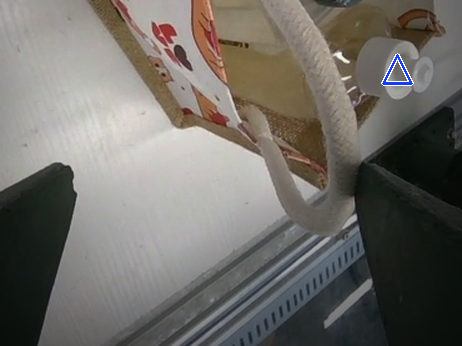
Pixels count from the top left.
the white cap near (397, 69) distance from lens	241 millimeters
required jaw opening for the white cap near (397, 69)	37 millimeters
